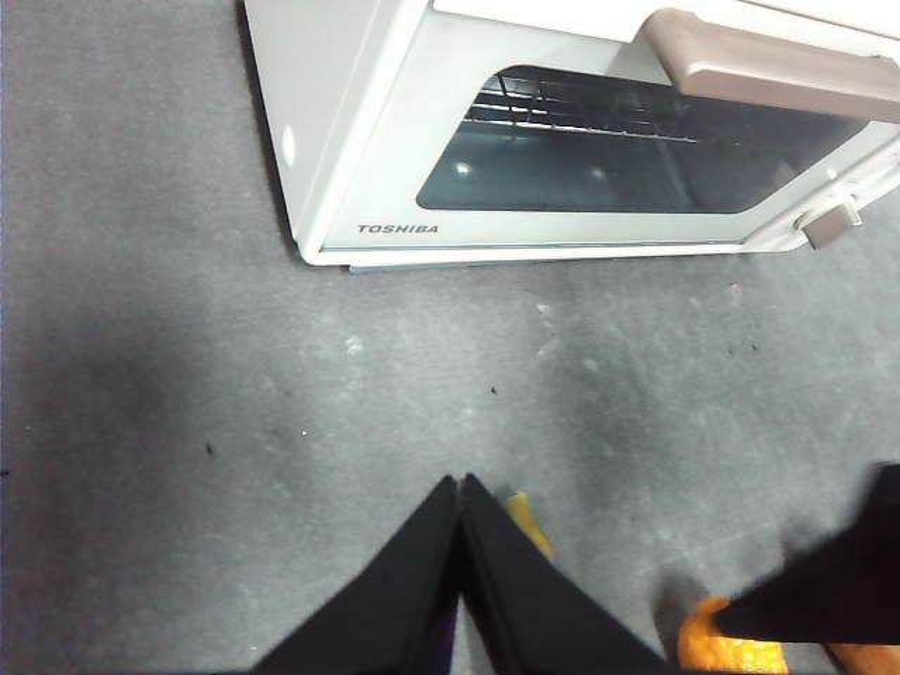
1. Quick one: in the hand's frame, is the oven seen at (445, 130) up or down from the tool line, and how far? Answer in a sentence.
The up/down offset of the oven seen at (445, 130) from the tool axis, in the tool frame, is 6.0 centimeters up.
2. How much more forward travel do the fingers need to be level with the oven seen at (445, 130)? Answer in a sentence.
The oven seen at (445, 130) lies ahead of the gripper tips, along the gripper axis, by 14.9 centimeters.
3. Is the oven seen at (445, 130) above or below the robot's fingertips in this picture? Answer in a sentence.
In the picture, the oven seen at (445, 130) is above the robot's fingertips.
